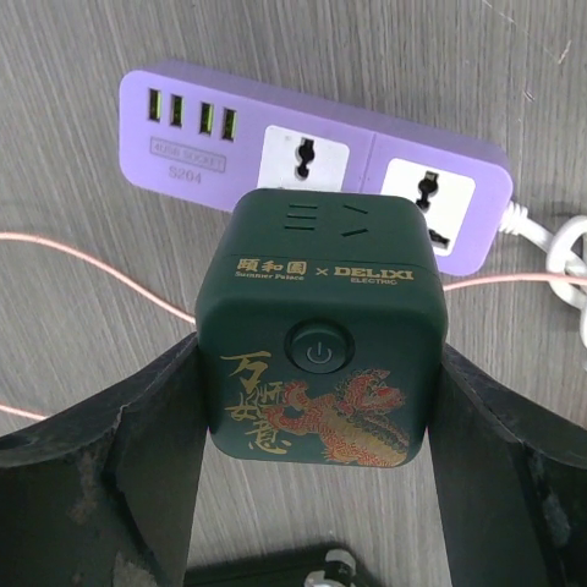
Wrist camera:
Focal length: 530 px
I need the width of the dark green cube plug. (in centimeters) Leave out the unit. 5.5
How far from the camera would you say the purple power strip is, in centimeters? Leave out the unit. 20.8
